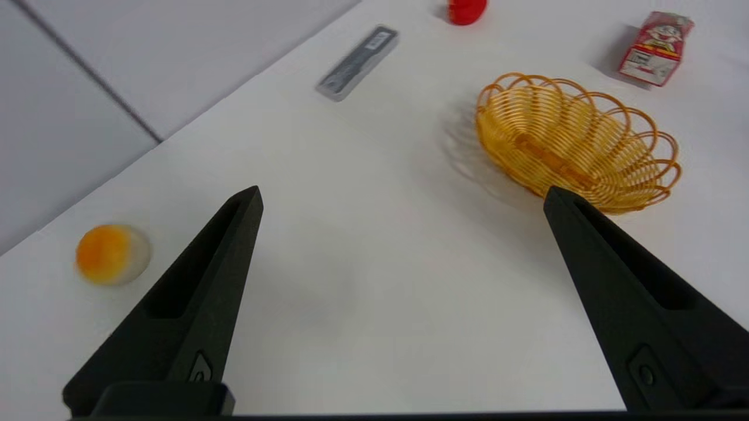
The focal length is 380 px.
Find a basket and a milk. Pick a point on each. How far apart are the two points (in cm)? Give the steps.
Basket: at (576, 146), depth ≈ 36.4 cm
Milk: at (655, 46), depth ≈ 37.8 cm
Offset in the image plane ≈ 13.6 cm
Depth offset = 37.8 − 36.4 = 1.4 cm
Total distance = √(offset in the image plane² + depth offset²) = √(13.6² + 1.4²) = 13.7 cm
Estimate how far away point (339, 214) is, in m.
0.382
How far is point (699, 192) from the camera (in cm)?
35.1
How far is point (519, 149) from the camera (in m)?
0.372
